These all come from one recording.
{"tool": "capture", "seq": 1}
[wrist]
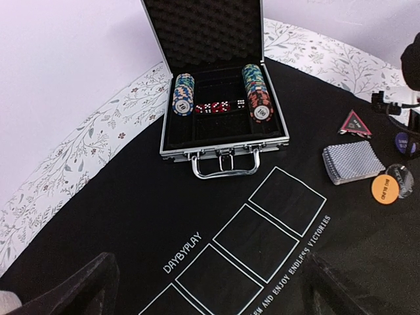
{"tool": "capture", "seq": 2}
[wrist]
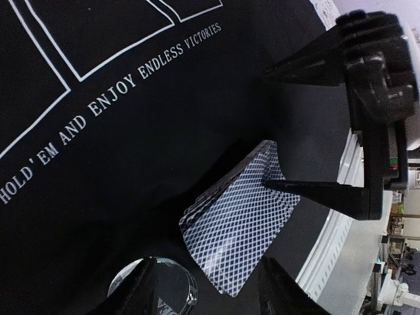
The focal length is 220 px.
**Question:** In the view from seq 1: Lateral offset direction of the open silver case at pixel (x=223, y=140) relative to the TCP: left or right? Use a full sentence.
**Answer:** Relative to the gripper, the open silver case at pixel (x=223, y=140) is on the right.

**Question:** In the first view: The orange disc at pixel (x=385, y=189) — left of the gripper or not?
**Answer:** no

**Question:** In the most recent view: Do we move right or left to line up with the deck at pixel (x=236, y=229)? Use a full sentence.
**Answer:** The side of the gripper that the deck at pixel (x=236, y=229) is on is the right.

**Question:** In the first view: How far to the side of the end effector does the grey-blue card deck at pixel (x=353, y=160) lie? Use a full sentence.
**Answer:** Seen from the wrist camera, the grey-blue card deck at pixel (x=353, y=160) is offset from the fingertips by 22.1 centimetres to the right.

